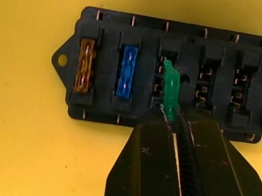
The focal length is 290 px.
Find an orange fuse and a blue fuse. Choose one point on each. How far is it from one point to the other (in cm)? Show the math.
Orange fuse: at (86, 65), depth ≈ 11.4 cm
Blue fuse: at (125, 71), depth ≈ 11.5 cm
Gap in the image plane ≈ 1.6 cm
Depth gap = 11.5 - 11.4 = 0.1 cm
Straight-line distance = sqrt(gap in the image plane^2 + depth gap^2) = sqrt(1.6^2 + 0.1^2) = 1.6 cm
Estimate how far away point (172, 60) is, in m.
0.12
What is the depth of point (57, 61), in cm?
13.4
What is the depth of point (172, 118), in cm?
10.1
